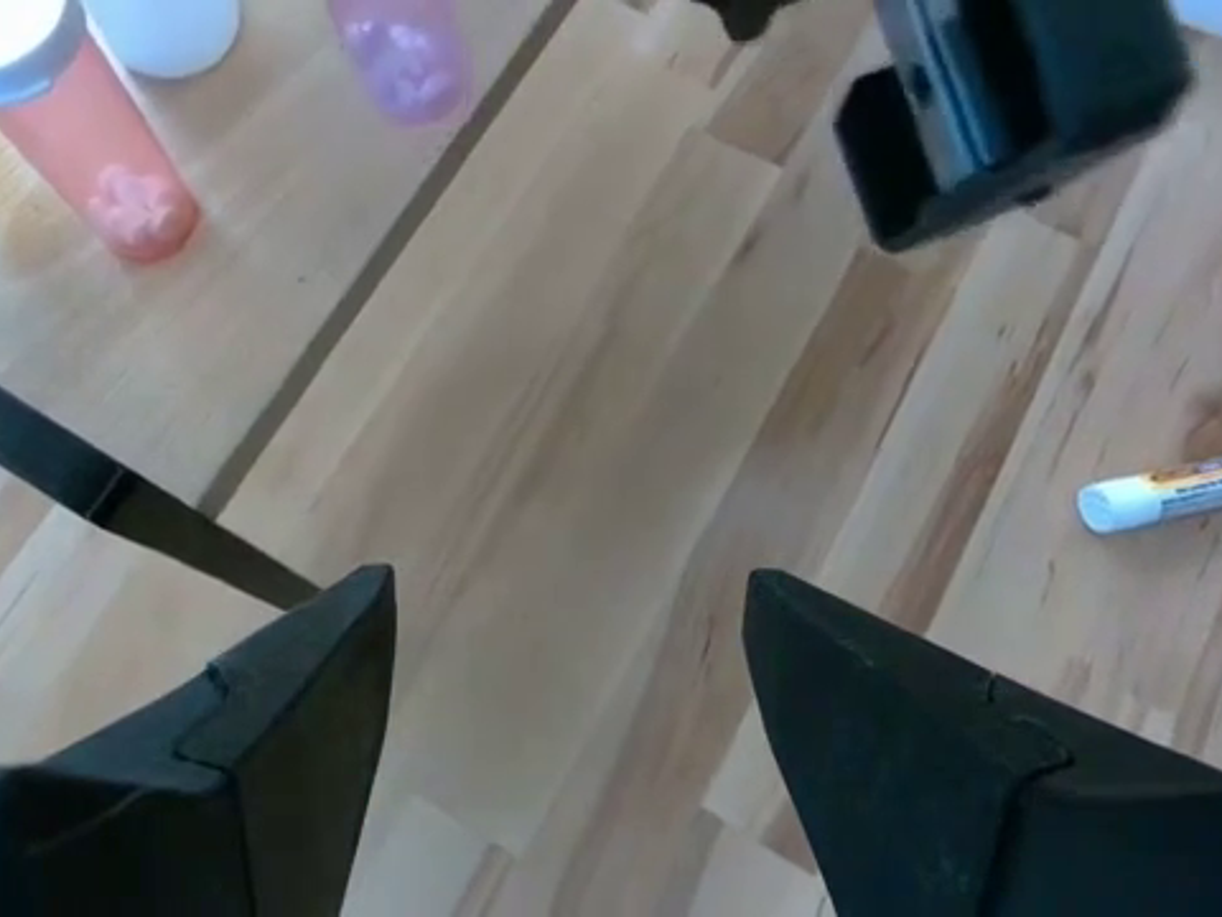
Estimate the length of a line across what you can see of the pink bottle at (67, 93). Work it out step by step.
Physical size ≈ 2.3 cm
Endpoints: (17, 146), (103, 57)
Size in pixels = sqrt((103 - 17)^2 + (146 - 57)^2) = 124 px
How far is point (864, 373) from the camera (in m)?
0.330
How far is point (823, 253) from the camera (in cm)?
34.5
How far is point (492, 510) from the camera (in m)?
0.319
